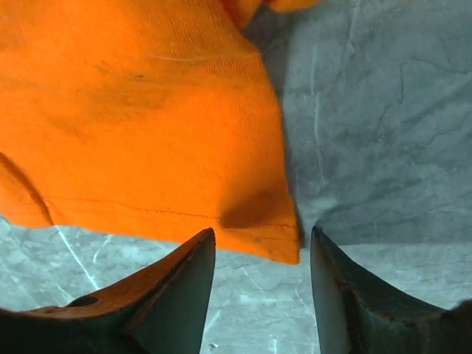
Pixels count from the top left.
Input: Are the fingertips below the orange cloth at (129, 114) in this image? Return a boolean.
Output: True.
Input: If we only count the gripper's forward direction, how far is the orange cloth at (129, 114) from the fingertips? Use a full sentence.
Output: The remaining forward travel before the fingers are even with the orange cloth is 0.020 m.
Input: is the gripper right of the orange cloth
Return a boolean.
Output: True
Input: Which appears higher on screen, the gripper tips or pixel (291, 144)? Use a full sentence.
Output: In the 2D image, pixel (291, 144) appears higher than the gripper tips.
